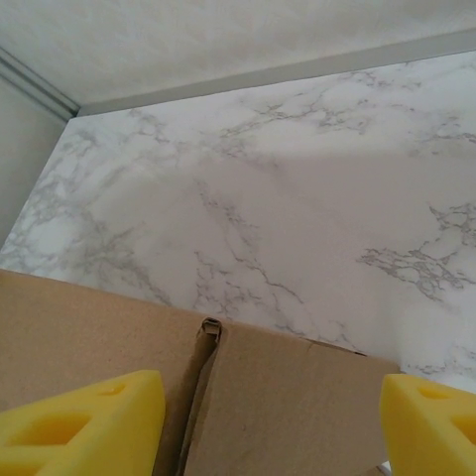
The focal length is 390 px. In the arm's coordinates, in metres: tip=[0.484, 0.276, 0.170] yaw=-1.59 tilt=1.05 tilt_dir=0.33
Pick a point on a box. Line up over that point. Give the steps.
Box: pixel (251, 374)
Going straight down, the gripper lands at: (417, 432)
Offset right in the image ≈ -0.015 m
Offset up in the image ≈ 0.008 m
Image right, in the arm's axes = (cos(yaw), sin(yaw)) = (cos(-1.59), sin(-1.59)) = (-0.019, -1.000)
Image up, in the arm's axes = (-sin(yaw), cos(yaw)) = (1.000, -0.019)
Move = offset right × image right + offset up × image up = -0.015 × (-0.019, -1.000) + 0.008 × (1.000, -0.019) = (0.008, 0.015) m
Goal = tip + move = (0.484, 0.276) + (0.008, 0.015) = (0.492, 0.291) m
Length of the move = √(0.008² + 0.015²) = 0.017 m
Lined up to begin with (within 0.02 m)? 0.017 < 0.02, so yes
